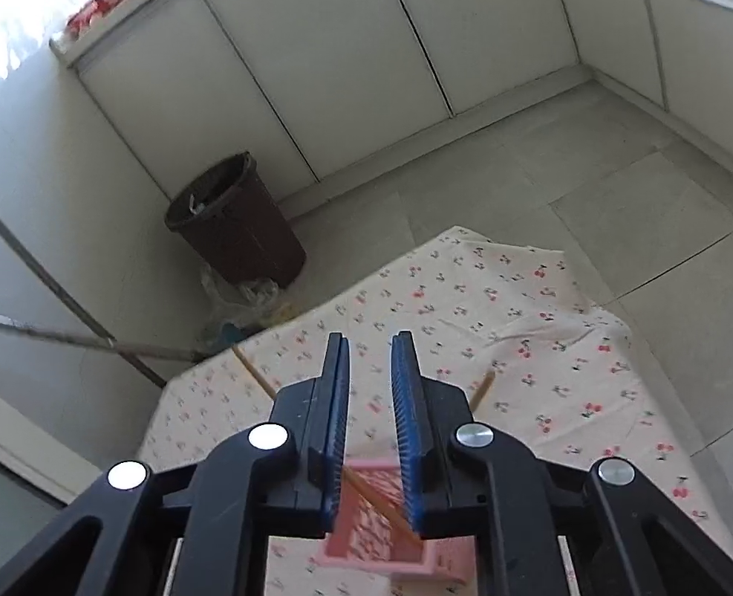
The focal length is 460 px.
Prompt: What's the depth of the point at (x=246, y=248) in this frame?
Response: The distance from the camera to the point at (x=246, y=248) is 100.2 centimetres.

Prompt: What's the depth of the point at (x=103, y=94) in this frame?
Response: The distance from the camera to the point at (x=103, y=94) is 95.5 centimetres.

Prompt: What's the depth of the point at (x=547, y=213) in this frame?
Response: The distance from the camera to the point at (x=547, y=213) is 87.6 centimetres.

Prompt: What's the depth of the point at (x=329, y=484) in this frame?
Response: The distance from the camera to the point at (x=329, y=484) is 7.6 centimetres.

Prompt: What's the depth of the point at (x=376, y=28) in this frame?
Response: The distance from the camera to the point at (x=376, y=28) is 94.3 centimetres.

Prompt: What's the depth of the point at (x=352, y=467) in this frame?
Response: The distance from the camera to the point at (x=352, y=467) is 29.8 centimetres.

